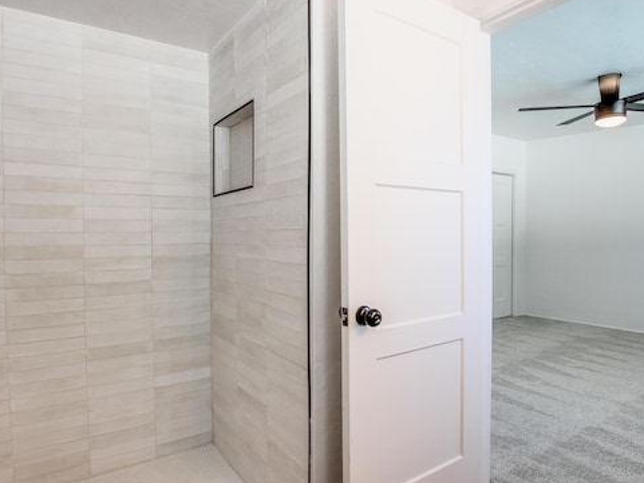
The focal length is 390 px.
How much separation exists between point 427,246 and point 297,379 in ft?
2.30

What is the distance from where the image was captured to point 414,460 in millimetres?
1482

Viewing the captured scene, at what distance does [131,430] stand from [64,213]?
3.88 feet

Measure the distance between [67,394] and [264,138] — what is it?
1.57 meters

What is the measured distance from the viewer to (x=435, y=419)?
1.54m

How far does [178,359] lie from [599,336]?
476 cm

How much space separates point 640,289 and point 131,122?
5.76 meters

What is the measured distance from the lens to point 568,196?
5.46 metres

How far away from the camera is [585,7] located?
231 centimetres

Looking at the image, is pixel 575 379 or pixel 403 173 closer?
pixel 403 173

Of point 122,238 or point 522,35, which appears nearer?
point 122,238

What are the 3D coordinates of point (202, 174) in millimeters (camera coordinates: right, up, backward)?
(-693, 388, -2153)

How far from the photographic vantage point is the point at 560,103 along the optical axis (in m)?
4.15

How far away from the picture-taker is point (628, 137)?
4999 mm

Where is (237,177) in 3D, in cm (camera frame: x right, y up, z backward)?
(-46, 34, -201)

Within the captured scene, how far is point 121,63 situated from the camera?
1.90 metres

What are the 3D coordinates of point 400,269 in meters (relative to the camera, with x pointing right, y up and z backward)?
(0.27, -0.10, -1.40)

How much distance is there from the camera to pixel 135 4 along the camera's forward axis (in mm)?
1646

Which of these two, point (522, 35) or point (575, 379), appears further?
point (575, 379)

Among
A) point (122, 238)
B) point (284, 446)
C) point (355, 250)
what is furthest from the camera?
point (122, 238)

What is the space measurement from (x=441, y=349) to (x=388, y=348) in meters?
0.29

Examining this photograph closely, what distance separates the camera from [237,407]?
1.95 metres

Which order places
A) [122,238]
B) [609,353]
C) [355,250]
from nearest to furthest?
[355,250] → [122,238] → [609,353]
